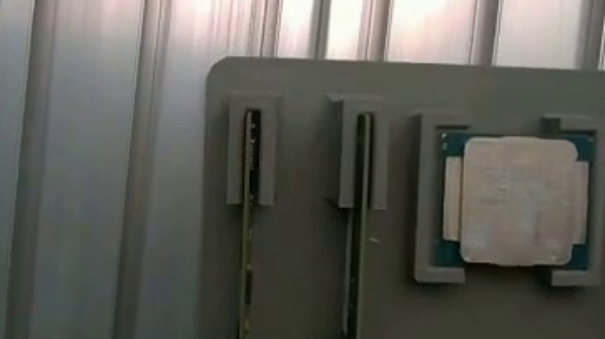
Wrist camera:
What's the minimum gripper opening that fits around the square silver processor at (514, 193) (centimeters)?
about 4.9 cm

